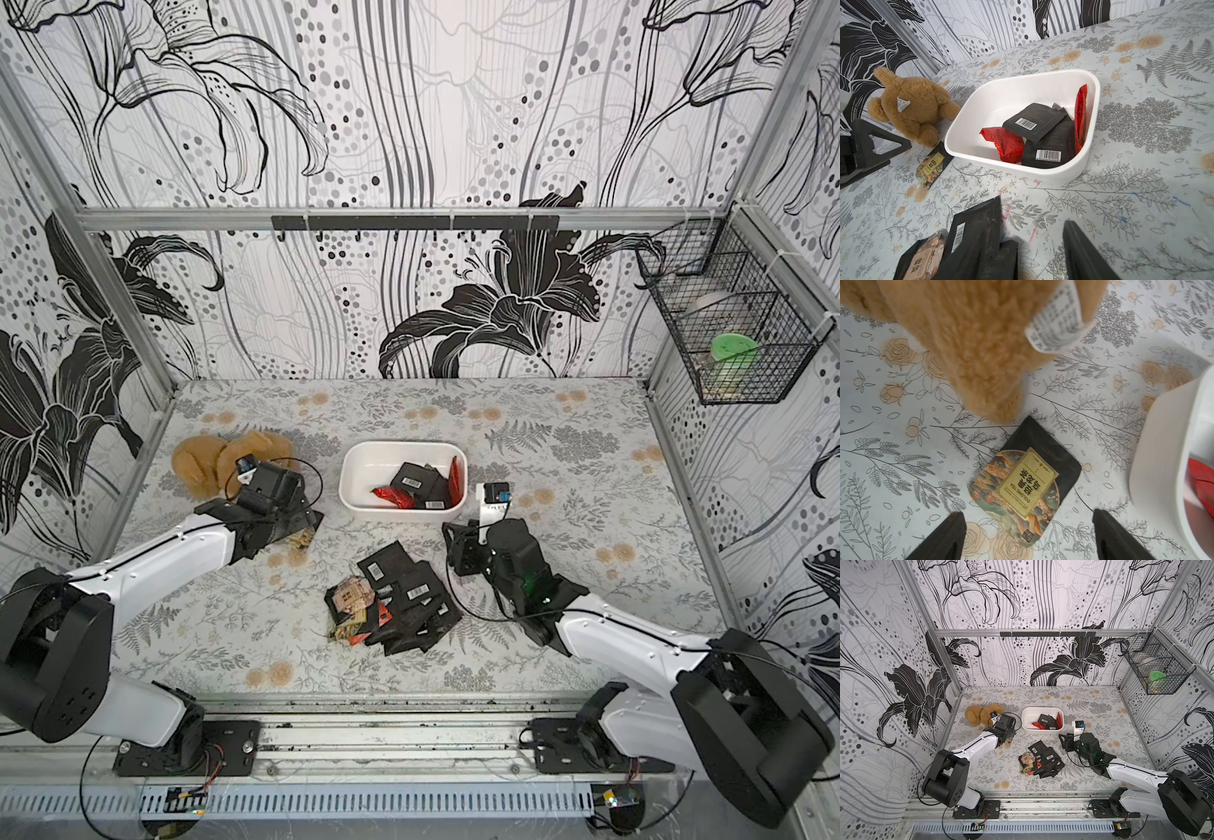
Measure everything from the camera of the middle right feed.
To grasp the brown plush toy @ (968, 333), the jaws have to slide left.
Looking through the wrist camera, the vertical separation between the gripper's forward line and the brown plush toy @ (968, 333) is 8.6 centimeters up.
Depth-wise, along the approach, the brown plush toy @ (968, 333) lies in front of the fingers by 1.6 centimeters.
